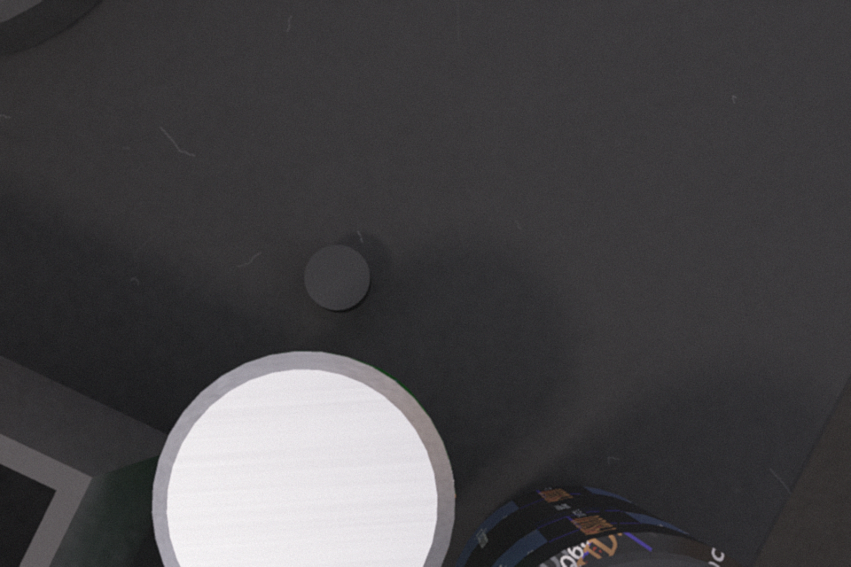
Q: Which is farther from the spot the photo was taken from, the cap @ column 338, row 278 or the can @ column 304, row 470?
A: the cap
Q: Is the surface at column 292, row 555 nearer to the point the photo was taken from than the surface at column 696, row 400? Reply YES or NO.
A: YES
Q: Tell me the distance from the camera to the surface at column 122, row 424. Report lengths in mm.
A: 359 mm
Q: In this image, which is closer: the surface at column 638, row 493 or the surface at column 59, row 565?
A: the surface at column 59, row 565
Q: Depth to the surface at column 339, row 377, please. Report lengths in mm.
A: 263 mm
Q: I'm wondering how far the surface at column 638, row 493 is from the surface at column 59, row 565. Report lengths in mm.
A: 187 mm
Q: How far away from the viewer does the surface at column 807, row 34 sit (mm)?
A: 396 mm
